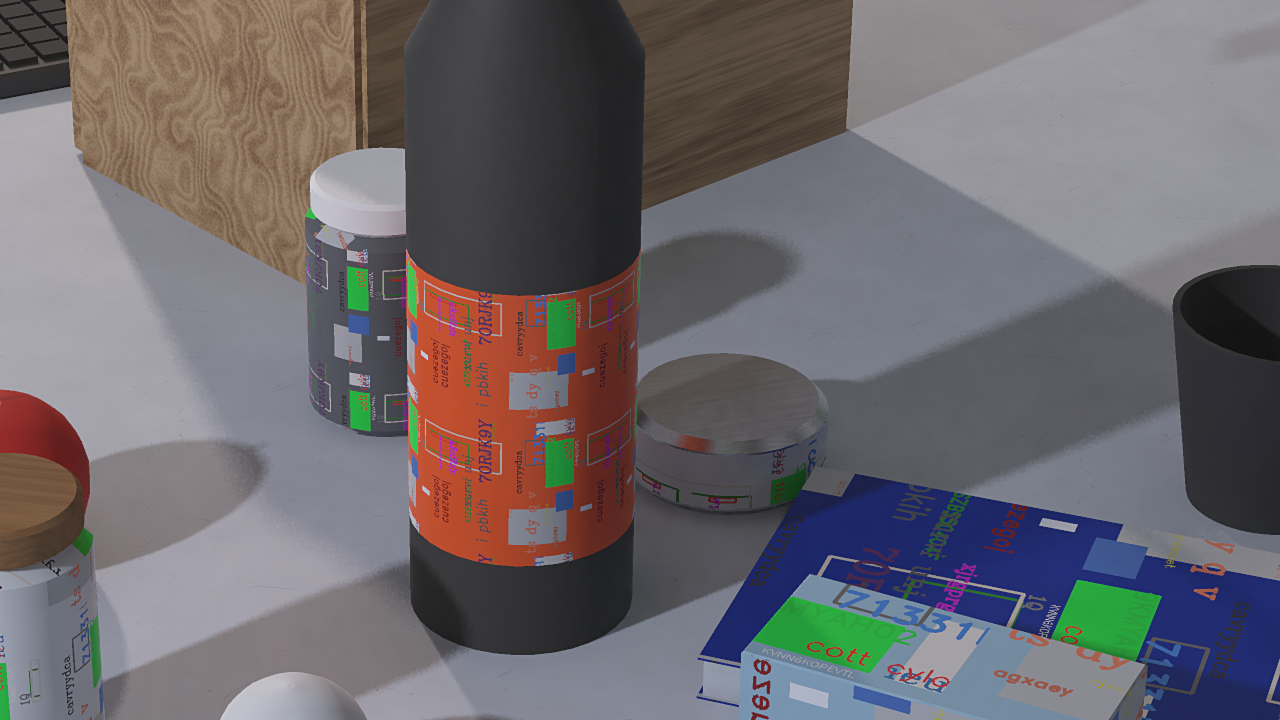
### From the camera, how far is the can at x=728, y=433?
~1.39 meters

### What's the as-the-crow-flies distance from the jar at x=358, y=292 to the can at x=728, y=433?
~0.17 meters

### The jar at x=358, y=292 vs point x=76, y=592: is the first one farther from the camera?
yes

